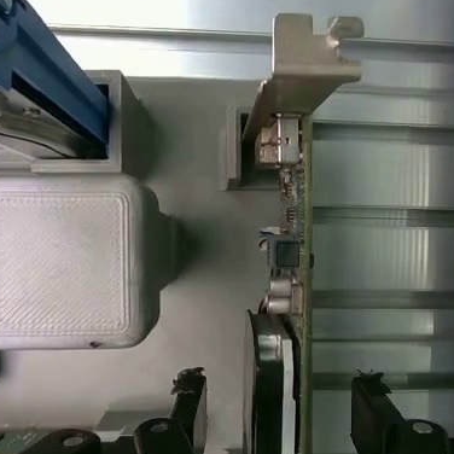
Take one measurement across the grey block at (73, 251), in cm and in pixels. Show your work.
Actual span ≈ 2.8 cm
Edge pixels: (73, 175), (73, 348)
Span in pixels = 348 - 175 = 173 px
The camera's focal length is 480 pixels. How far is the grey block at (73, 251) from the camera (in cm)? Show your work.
Depth = focal length × actual span / span in pixels = 480 × 2.8 / 173 = 7.8 cm
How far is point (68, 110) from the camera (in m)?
0.14
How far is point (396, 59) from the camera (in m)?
0.23
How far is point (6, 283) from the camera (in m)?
0.07
